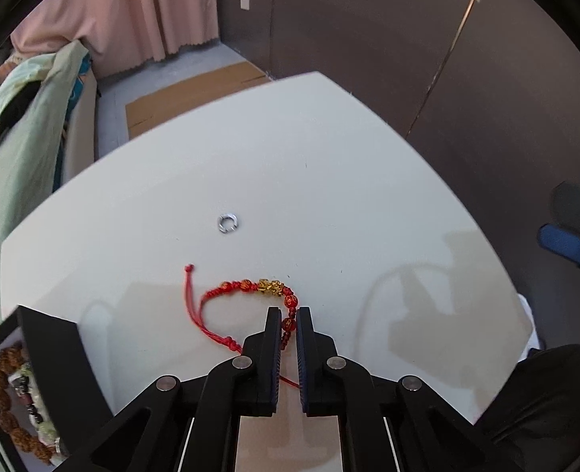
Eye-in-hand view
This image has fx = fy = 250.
(1) ok so the spot at (296, 104) and the white table at (325, 165), which one is further away from the camera in this shot
Solution: spot at (296, 104)
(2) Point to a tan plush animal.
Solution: not in this picture
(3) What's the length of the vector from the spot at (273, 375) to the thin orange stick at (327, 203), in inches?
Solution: can't see any thin orange stick
